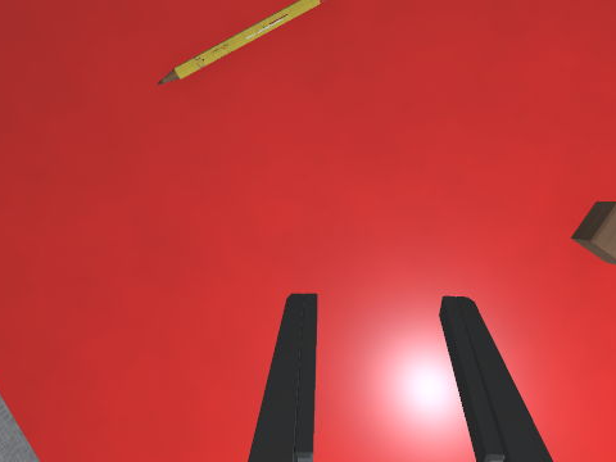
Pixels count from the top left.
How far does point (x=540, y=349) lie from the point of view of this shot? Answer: 348 millimeters
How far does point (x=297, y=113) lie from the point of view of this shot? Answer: 348 millimeters
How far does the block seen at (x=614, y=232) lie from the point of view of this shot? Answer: 312 millimeters
